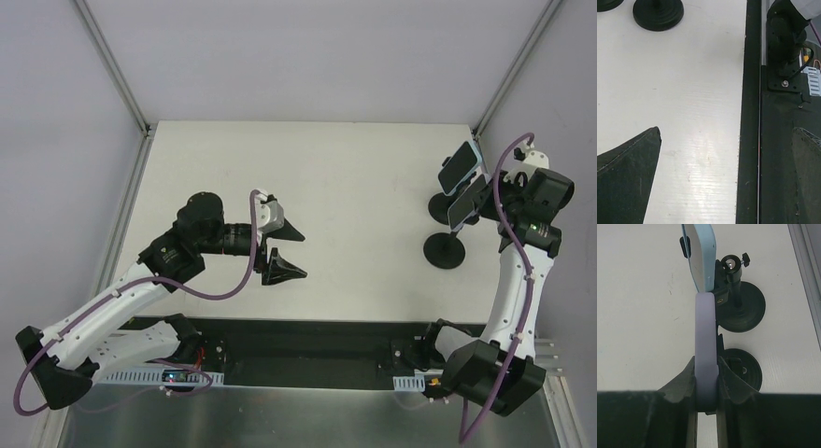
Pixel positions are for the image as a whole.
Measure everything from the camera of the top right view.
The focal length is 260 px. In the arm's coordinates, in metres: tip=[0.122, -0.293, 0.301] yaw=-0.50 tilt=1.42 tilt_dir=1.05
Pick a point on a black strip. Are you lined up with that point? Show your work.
Black strip: pixel (750, 106)
Going straight down, the gripper lands at: (706, 208)
Error right in the picture ~ 0.075 m
Error up in the picture ~ 0.186 m
Picture right, in the arm's axes = (cos(yaw), sin(yaw)) = (cos(-0.50), sin(-0.50)) = (0.878, -0.479)
Picture up, in the arm's axes = (-sin(yaw), cos(yaw)) = (0.479, 0.878)
Move = error right * picture right + error up * picture up = 0.075 * (0.878, -0.479) + 0.186 * (0.479, 0.878) = (0.155, 0.127) m
Goal = tip + move = (0.122, -0.293) + (0.155, 0.127) = (0.277, -0.166) m
Length of the move = sqrt(0.155**2 + 0.127**2) = 0.200 m
Lined up (within 0.02 m)? 0.200 >= 0.02, so no
